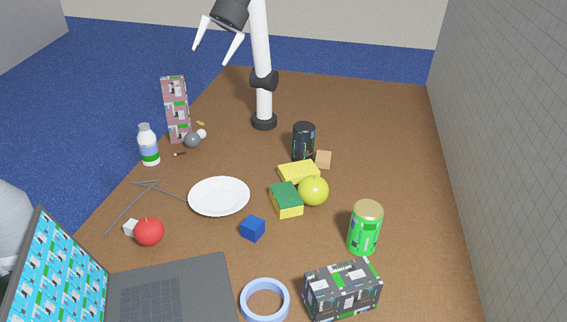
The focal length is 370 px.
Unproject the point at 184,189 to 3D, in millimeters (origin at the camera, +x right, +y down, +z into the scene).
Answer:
(-270, 76, 1017)

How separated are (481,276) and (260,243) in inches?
18.67

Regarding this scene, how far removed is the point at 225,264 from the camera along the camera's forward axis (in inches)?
31.53

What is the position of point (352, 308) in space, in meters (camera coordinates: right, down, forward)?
(0.130, 0.279, 0.707)

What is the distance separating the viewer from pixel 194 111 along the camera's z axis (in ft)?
4.512

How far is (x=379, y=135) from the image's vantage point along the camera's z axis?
1.279 m

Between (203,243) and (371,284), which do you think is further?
(203,243)

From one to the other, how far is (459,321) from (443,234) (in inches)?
9.23

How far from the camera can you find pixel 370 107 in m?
1.443

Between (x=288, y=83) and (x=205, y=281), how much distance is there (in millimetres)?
1034

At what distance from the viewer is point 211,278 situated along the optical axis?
77.0 cm

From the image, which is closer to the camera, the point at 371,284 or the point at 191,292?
the point at 371,284

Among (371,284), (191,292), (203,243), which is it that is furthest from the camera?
(203,243)

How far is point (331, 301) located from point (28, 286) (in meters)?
0.476

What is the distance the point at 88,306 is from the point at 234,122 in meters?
0.790

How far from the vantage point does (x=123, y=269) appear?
79.6 centimetres

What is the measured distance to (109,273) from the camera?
770 mm

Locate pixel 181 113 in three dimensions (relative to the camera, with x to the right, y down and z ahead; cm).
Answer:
(-31.3, -14.7, 114.5)

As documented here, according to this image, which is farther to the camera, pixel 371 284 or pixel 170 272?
pixel 170 272

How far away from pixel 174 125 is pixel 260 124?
0.920ft

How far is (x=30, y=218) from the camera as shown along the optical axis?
63.0 cm

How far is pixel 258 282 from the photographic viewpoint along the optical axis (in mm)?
751

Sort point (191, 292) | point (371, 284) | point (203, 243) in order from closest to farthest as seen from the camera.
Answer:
point (371, 284) → point (191, 292) → point (203, 243)
